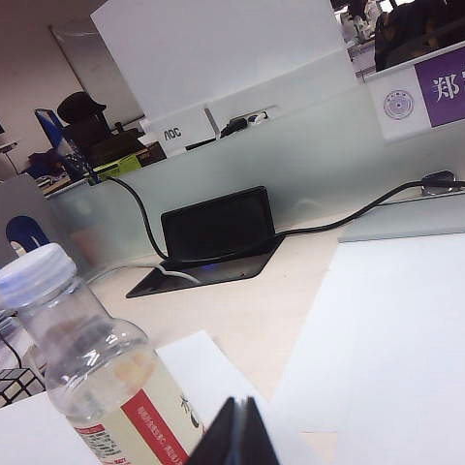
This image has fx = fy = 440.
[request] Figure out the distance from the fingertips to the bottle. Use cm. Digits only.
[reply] 18.9
